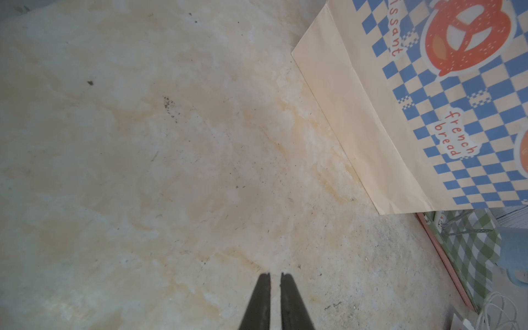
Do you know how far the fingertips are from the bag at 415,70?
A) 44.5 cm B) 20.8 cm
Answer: B)
